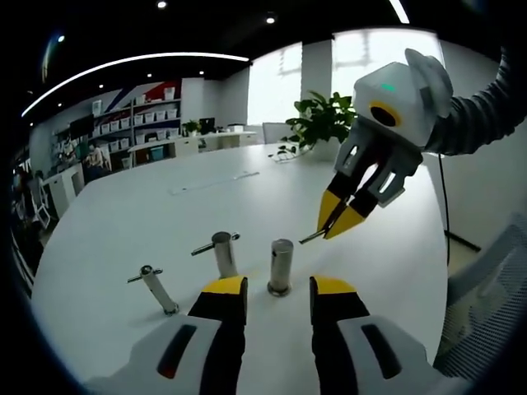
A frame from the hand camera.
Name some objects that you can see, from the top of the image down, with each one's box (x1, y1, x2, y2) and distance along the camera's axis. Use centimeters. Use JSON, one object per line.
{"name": "white storage bin", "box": [164, 87, 175, 100], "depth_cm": 367.2}
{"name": "green potted plant", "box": [276, 91, 356, 160], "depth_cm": 72.1}
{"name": "white storage bin", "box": [166, 109, 177, 119], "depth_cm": 394.6}
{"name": "white storage bin", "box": [144, 112, 155, 123], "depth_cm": 347.4}
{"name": "white storage bin", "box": [133, 114, 143, 125], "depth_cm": 326.5}
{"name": "green potted plant", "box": [182, 119, 201, 137], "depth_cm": 282.6}
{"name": "metal cylinder", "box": [212, 231, 238, 278], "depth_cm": 15.0}
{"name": "metal cylinder", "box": [268, 239, 294, 296], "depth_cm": 16.4}
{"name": "metal cylinder", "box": [140, 265, 179, 315], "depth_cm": 12.4}

